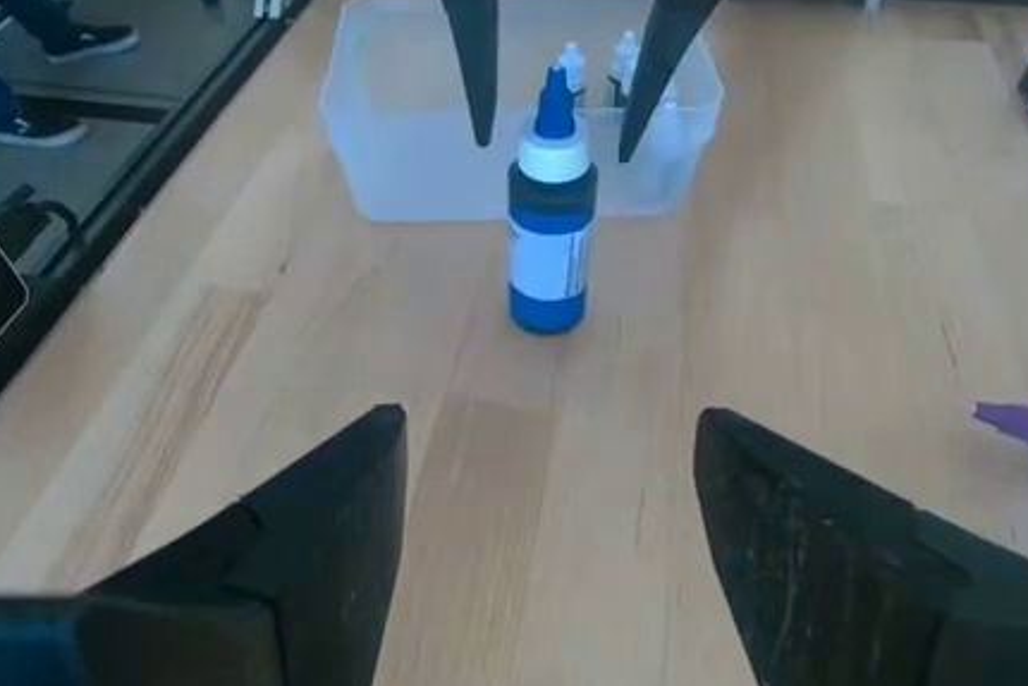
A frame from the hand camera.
### the depth at the blue bottle at pixel (551, 194)? Round it. Write numbers in words.
twenty-nine centimetres

### the blue bottle at pixel (551, 194), width
Round it. Write numbers in words.
three centimetres

